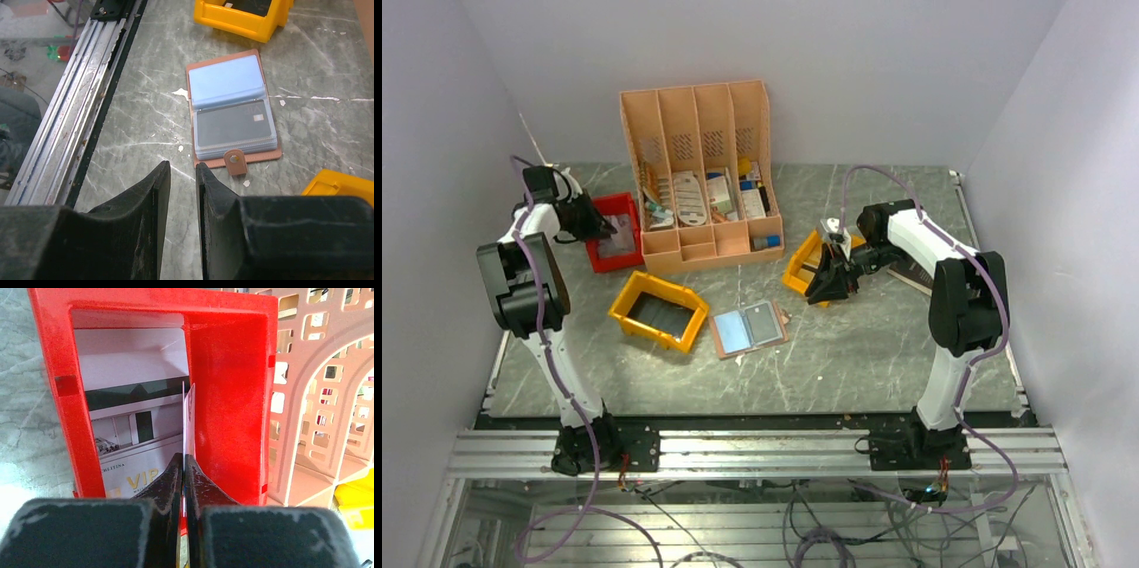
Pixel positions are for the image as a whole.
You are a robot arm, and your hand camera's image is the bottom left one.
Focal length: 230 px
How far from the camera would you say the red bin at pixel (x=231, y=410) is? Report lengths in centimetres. 16.8 centimetres.
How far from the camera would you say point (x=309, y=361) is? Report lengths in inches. 5.5 inches.
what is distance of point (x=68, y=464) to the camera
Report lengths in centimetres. 16.2 centimetres.
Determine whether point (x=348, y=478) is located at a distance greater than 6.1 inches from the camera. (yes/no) Yes.
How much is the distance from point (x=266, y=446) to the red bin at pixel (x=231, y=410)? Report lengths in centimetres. 3.6 centimetres.
